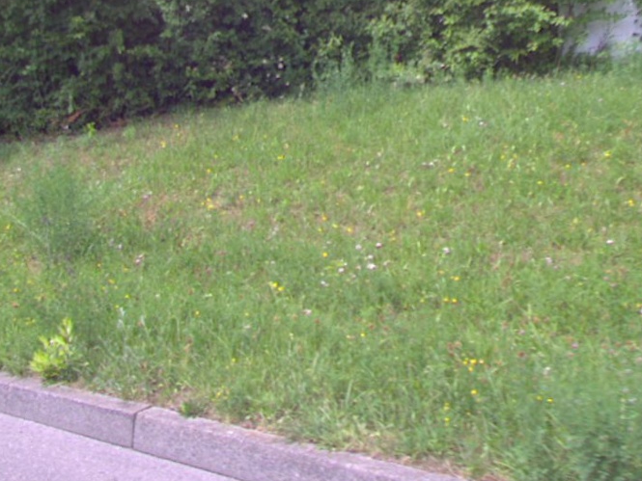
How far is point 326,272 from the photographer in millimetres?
6127

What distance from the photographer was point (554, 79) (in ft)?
34.3

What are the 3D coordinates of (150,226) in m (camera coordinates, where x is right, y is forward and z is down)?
(-1.33, 7.40, -0.11)

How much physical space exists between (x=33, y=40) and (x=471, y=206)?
19.5 ft

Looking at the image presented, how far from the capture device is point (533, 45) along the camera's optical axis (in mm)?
10314

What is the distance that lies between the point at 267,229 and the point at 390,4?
4.76m

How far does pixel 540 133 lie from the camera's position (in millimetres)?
7589

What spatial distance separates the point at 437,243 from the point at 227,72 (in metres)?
4.99

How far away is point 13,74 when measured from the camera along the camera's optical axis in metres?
10.5

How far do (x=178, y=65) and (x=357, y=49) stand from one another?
211cm

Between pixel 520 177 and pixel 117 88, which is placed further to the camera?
pixel 117 88

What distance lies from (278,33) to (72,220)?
13.6 feet

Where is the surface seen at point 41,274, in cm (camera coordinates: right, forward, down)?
(-206, 700, 24)

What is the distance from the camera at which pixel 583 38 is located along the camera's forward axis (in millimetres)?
10474

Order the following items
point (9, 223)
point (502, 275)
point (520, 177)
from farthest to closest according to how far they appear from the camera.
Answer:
point (9, 223)
point (520, 177)
point (502, 275)

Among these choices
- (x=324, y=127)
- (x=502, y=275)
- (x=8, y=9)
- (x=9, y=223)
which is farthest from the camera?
(x=8, y=9)

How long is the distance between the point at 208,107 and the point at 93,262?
418 centimetres

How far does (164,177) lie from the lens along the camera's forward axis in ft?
27.6

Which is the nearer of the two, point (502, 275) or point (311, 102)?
point (502, 275)

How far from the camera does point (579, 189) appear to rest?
21.3ft

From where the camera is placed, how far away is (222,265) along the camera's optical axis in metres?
6.51

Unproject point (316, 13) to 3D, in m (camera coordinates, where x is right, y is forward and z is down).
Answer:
(-0.05, 10.84, -2.52)

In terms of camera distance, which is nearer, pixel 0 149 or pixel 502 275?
pixel 502 275
